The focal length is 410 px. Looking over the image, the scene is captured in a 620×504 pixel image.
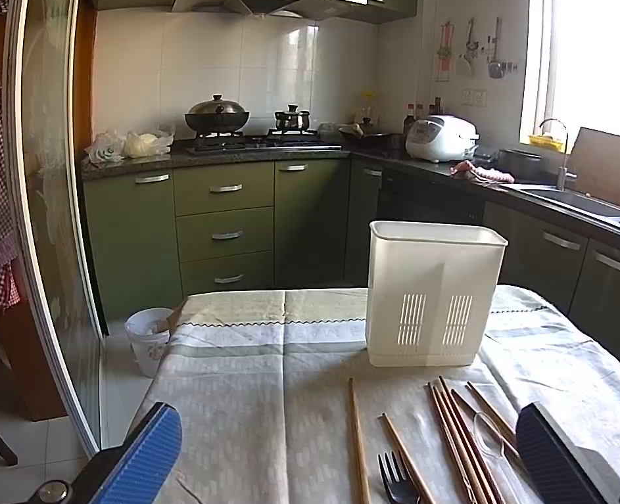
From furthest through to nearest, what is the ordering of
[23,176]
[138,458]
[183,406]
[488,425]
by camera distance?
[23,176], [183,406], [488,425], [138,458]

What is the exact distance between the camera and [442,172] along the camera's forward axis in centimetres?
143.6

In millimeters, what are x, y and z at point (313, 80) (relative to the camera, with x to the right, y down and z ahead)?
(7, -1051, 2322)

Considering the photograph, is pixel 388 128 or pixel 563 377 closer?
pixel 563 377

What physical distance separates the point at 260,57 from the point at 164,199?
3.477 feet

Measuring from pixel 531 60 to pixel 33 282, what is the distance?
2.036m

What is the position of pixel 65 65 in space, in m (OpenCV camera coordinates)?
(-0.925, -0.719, 1.200)

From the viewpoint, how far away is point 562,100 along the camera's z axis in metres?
1.507

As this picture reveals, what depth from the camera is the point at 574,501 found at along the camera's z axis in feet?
0.205

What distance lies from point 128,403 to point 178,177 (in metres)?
0.943

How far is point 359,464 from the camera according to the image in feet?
1.005

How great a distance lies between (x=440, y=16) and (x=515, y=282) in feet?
5.404

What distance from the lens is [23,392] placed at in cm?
113.1

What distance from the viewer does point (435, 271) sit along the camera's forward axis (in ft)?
1.308

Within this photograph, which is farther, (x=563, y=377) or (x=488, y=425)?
(x=563, y=377)

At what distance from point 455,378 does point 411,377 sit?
5.1 cm

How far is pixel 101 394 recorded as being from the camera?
1338mm

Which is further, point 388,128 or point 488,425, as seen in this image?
point 388,128

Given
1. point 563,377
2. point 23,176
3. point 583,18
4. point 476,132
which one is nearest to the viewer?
point 563,377

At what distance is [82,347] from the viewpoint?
1.192 m

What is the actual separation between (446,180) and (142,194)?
4.023 feet

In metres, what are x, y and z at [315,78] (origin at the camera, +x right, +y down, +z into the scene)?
(0.015, -1.064, 2.320)

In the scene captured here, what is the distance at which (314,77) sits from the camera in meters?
2.316
